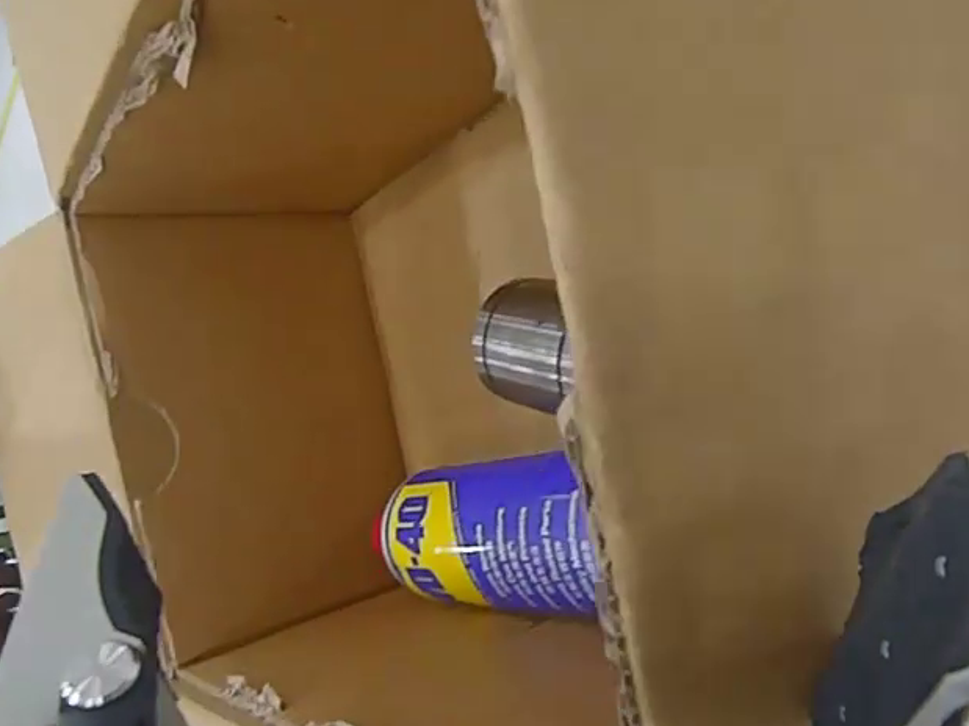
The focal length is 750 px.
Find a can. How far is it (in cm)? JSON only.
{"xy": [487, 535], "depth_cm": 28.7}
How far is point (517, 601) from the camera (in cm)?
28.6
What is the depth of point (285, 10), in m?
0.22
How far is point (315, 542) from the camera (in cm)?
41.2
